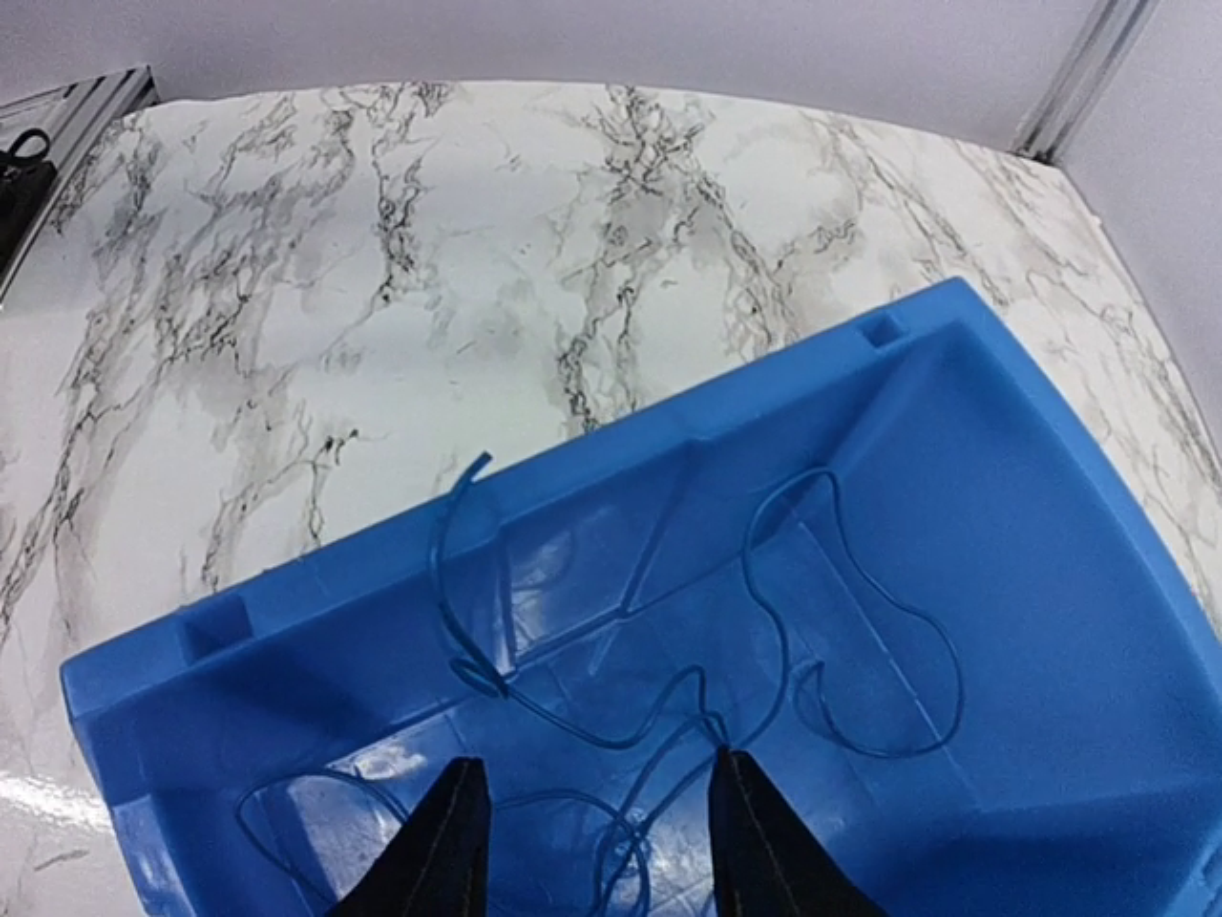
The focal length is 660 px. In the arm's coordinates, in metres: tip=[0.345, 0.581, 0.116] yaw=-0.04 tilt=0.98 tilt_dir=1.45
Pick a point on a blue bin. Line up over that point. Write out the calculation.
Blue bin: at (1072, 797)
Going straight down, the gripper lands at: (564, 792)
Offset right in the picture ≈ 0.142 m
Offset up in the picture ≈ -0.020 m
Picture right, in the arm's axes = (cos(yaw), sin(yaw)) = (cos(-0.04), sin(-0.04)) = (0.999, -0.040)
Picture up, in the arm's axes = (-sin(yaw), cos(yaw)) = (0.040, 0.999)
Move = offset right × picture right + offset up × picture up = 0.142 × (0.999, -0.040) + (-0.020) × (0.040, 0.999) = (0.141, -0.026) m
Target = tip + move = (0.345, 0.581) + (0.141, -0.026) = (0.486, 0.555) m
Length of the move = √(0.141² + (-0.026)²) = 0.143 m
Lined up to begin with (within 0.02 m)? 0.143 ≥ 0.02, so no
